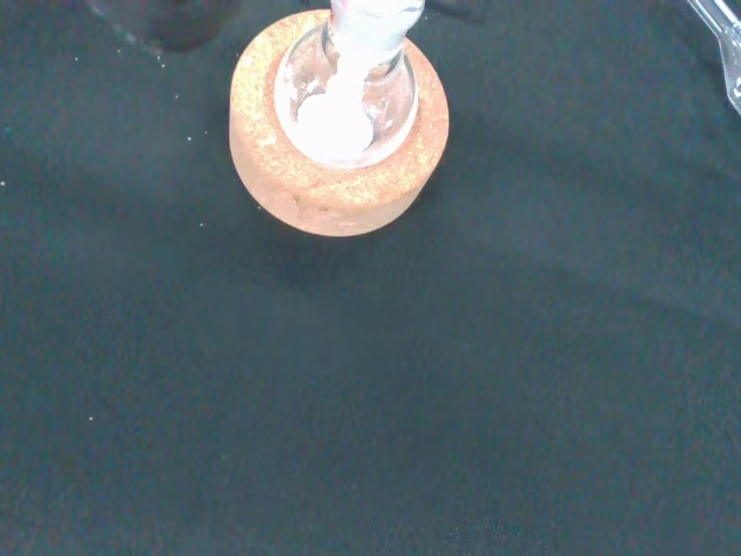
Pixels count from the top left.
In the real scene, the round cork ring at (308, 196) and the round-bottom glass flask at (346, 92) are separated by 4 cm, point to point.
